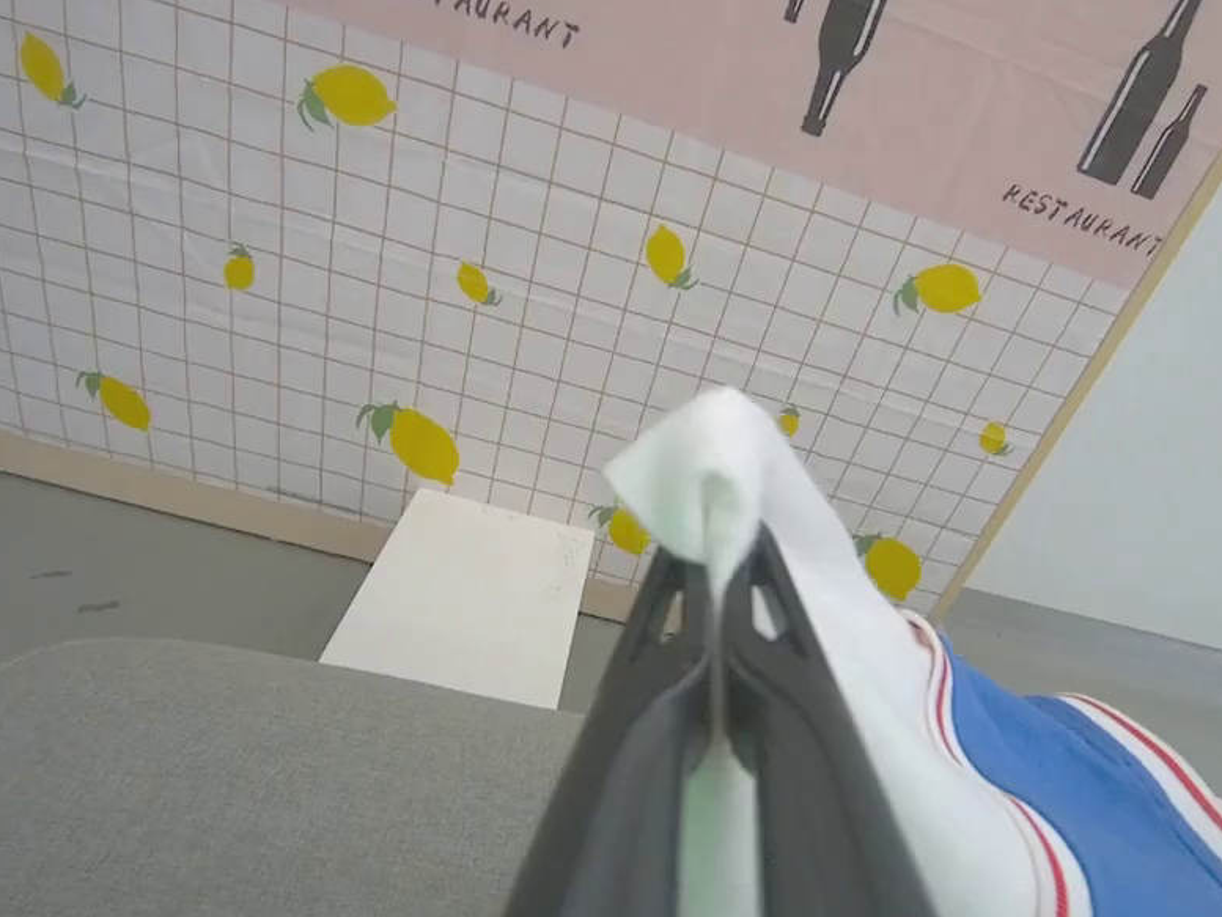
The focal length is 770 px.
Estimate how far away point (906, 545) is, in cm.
94.9
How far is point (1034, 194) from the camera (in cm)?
71.7
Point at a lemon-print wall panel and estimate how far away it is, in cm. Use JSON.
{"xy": [313, 265], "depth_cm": 75.7}
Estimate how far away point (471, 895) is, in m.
0.346
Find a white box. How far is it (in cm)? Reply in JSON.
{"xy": [461, 595], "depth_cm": 79.7}
